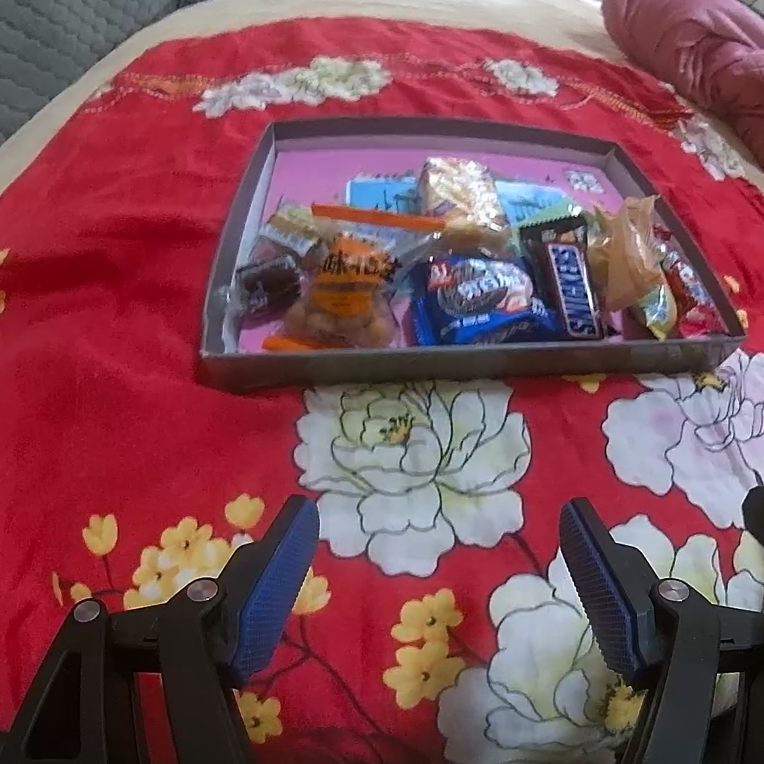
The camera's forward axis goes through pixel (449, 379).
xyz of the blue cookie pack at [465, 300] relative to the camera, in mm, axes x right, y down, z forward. (11, -43, 204)
